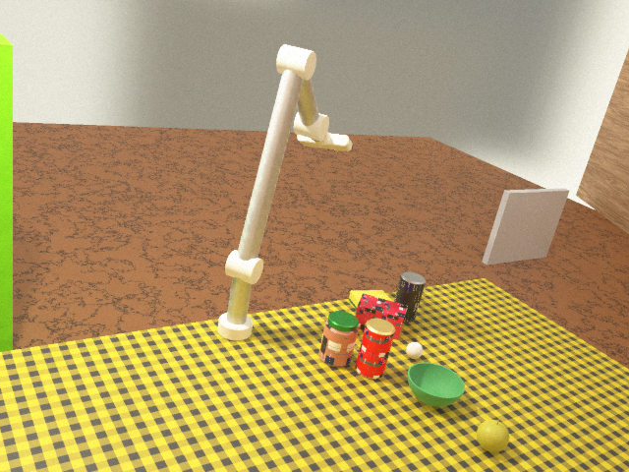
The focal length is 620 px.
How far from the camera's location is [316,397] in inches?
50.40

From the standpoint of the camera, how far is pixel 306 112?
54.87 inches

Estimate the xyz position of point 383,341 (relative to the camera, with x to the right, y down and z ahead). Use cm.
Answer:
(14.9, 22.7, 133.6)

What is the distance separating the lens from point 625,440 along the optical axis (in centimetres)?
133.8

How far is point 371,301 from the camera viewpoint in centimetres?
158.0

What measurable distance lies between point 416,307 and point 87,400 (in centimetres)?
84.5

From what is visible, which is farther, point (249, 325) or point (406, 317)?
point (406, 317)

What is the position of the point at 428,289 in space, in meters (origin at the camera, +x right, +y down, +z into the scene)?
(0.345, 0.161, 1.863)

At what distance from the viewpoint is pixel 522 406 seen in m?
1.39

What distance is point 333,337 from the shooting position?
1.36 m

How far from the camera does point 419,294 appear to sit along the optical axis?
63.62 inches

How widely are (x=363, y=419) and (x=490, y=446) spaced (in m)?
0.25

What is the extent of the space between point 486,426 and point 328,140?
76.7 centimetres

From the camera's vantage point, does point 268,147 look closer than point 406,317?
Yes

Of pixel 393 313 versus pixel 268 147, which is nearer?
pixel 268 147

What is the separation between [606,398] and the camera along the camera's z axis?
4.853 feet

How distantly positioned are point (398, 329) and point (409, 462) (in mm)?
435
